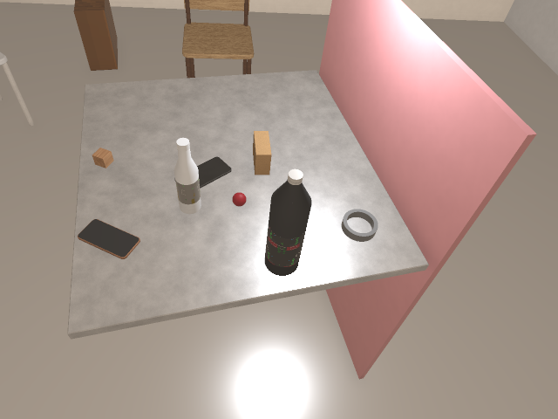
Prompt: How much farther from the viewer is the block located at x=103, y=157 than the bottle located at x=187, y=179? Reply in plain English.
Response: In this image, the block located at x=103, y=157 is behind the bottle located at x=187, y=179 by roughly 16.1 centimetres.

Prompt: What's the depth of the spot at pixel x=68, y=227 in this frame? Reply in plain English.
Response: Seen from the camera, the spot at pixel x=68, y=227 lies at a depth of 212.5 centimetres.

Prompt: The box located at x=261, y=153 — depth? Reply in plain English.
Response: From the viewpoint of this photo, the box located at x=261, y=153 is 118.9 centimetres away.

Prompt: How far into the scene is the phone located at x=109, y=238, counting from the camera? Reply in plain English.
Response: The depth of the phone located at x=109, y=238 is 103.8 centimetres.

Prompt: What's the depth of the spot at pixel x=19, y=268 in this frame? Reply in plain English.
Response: The camera sees the spot at pixel x=19, y=268 at a depth of 194.7 centimetres.

